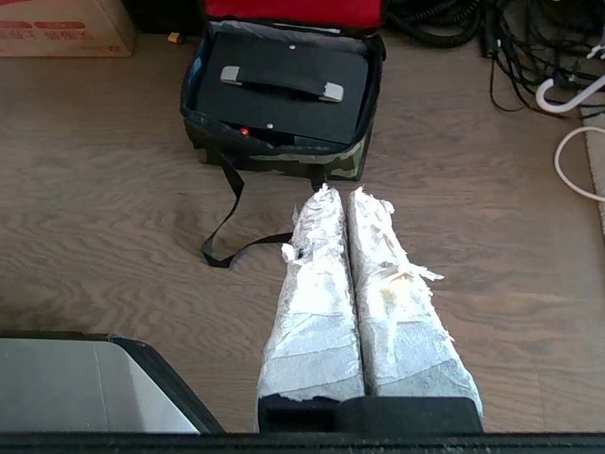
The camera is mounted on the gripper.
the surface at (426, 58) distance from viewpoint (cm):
82
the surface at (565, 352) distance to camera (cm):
66
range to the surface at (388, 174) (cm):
75
